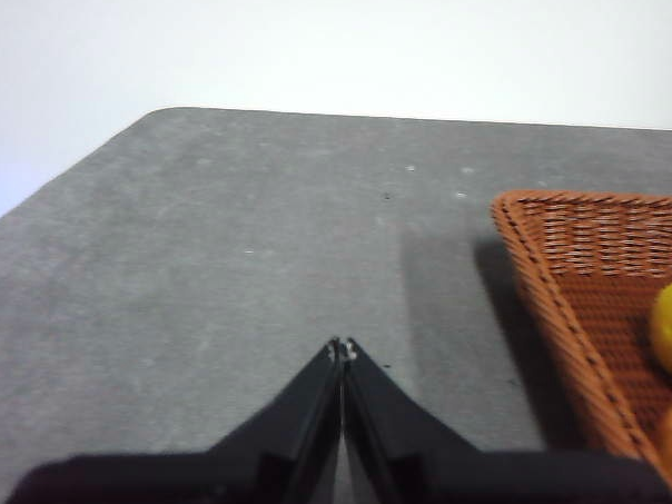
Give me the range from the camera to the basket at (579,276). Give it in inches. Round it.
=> 15 in
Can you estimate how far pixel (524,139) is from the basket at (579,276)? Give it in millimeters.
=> 348 mm
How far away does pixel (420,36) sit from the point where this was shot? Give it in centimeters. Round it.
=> 68 cm
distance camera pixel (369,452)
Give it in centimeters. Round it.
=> 9 cm
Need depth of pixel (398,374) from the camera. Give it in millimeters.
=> 297 mm
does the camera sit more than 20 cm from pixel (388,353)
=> Yes
